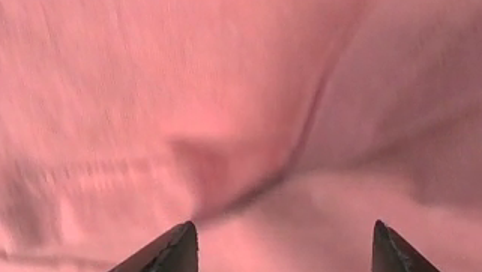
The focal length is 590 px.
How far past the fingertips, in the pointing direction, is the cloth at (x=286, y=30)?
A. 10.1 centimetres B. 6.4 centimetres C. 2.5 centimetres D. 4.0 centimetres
D
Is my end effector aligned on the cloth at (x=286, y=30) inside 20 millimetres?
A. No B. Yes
A
